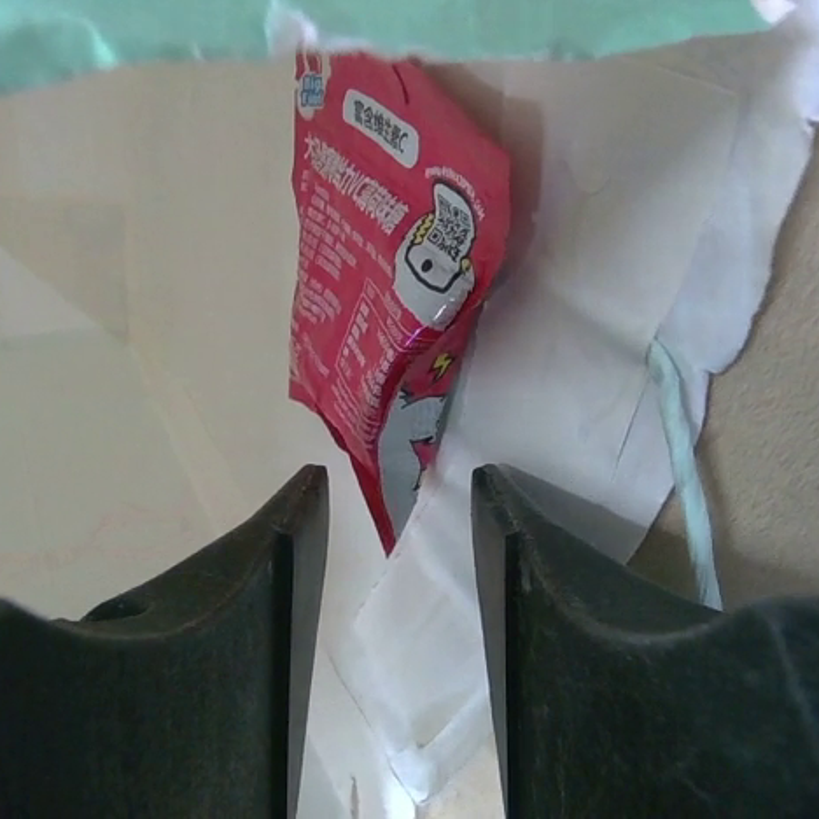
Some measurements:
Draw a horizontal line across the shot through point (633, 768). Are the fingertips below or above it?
above

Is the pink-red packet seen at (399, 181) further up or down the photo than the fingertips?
up

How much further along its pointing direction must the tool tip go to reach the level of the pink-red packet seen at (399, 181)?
2.1 centimetres

